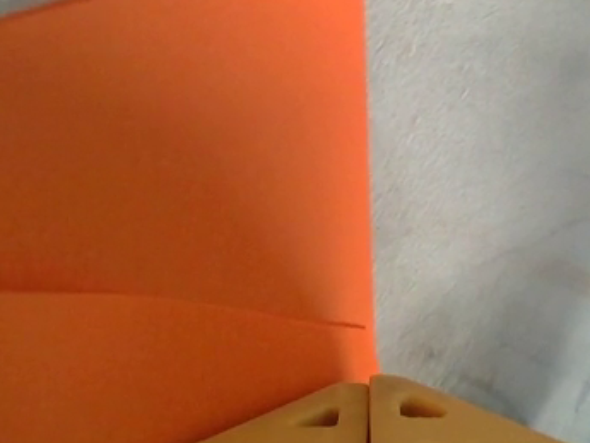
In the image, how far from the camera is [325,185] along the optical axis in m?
0.08

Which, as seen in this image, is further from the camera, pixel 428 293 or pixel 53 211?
pixel 428 293

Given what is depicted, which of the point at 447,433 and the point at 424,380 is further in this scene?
the point at 424,380

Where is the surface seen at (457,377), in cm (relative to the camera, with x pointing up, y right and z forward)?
(-3.6, 3.8, 15.4)

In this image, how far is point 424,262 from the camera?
11.9 cm

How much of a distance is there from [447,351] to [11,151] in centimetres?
11.1

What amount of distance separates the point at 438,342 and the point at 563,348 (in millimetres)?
116

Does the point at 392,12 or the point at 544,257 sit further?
the point at 544,257

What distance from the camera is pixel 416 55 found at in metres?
0.09

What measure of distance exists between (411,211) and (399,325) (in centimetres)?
2.3

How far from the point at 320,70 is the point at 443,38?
1.32 inches

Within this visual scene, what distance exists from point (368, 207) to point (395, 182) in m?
0.01

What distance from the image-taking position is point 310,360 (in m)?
0.09

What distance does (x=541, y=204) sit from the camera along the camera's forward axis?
16.2 centimetres

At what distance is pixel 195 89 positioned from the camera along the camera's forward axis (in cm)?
6.3

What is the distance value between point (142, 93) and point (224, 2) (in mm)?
12

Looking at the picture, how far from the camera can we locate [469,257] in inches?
5.34

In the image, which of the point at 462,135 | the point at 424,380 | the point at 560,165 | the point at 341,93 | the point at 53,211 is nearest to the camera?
the point at 53,211

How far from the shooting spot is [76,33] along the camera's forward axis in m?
0.05

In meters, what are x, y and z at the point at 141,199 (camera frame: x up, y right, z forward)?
(0.002, -0.014, 0.062)

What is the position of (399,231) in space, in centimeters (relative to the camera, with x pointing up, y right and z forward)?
(-0.2, 1.7, 10.9)

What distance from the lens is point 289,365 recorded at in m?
0.08

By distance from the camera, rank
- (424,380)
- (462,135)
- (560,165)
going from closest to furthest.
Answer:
(462,135) → (424,380) → (560,165)
